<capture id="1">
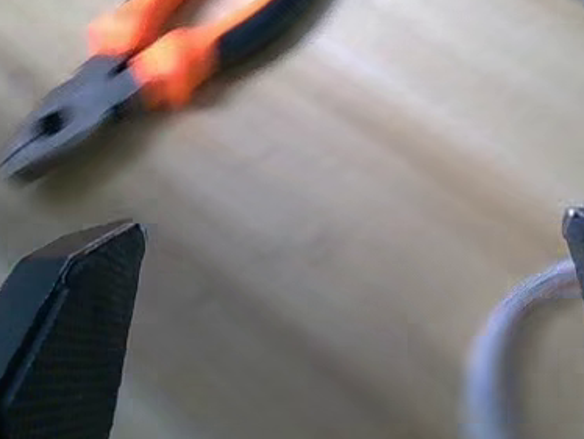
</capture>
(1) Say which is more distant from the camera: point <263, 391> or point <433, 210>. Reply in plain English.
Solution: The more distant is point <433, 210>.
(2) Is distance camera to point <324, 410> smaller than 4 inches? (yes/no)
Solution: no
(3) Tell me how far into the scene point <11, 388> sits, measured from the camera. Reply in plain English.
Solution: 2.4 inches from the camera.
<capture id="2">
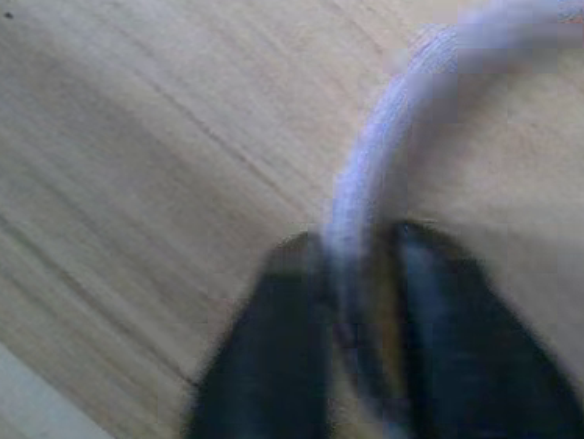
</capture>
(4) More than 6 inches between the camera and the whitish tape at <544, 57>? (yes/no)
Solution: no
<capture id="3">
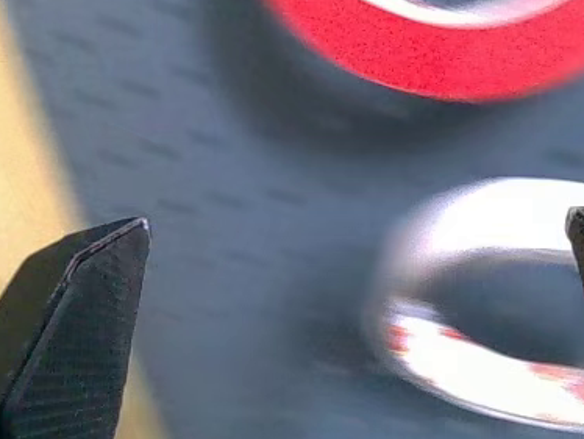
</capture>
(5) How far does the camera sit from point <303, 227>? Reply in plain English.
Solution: It's roughly 8.8 inches from the lens.
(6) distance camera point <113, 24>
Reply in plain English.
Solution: Maybe 9.1 inches.
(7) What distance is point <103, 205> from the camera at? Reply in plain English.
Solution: Depth: 10.6 inches.
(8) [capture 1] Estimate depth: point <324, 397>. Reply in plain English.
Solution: I'd estimate 6.9 inches.
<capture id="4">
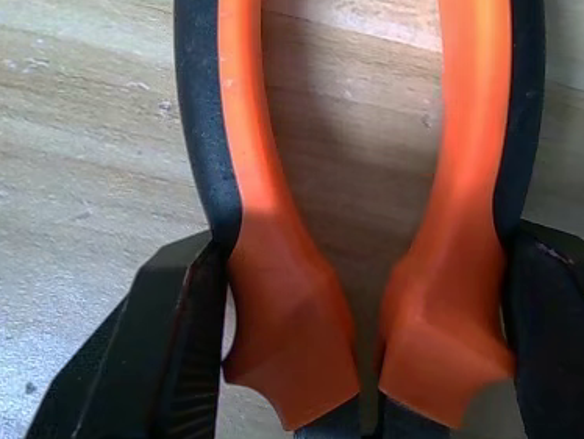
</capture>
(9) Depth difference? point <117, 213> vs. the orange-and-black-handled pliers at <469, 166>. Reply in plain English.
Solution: It's 0.8 inches deeper.
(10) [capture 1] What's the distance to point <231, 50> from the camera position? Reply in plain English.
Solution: Estimated at 8.7 inches.
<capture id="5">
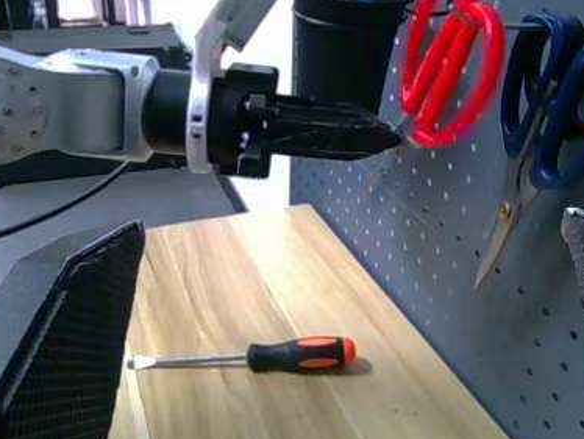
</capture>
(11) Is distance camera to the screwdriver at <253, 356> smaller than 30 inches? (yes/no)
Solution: yes
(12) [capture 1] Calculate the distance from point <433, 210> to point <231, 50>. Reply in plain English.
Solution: Somewhere around 3.6 inches.
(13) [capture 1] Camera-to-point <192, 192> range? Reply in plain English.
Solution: Around 8.1 inches.
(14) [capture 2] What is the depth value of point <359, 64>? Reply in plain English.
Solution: It's roughly 4.2 inches from the lens.
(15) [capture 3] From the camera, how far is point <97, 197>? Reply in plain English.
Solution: Point <97, 197> sits about 10.6 inches away.
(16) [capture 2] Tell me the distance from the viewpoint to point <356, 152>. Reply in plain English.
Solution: I'd say 4.2 inches.
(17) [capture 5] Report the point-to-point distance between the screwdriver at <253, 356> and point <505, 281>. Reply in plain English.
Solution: It comes to 7.8 inches.
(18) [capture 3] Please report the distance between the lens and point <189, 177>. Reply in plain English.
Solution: Around 9.5 inches.
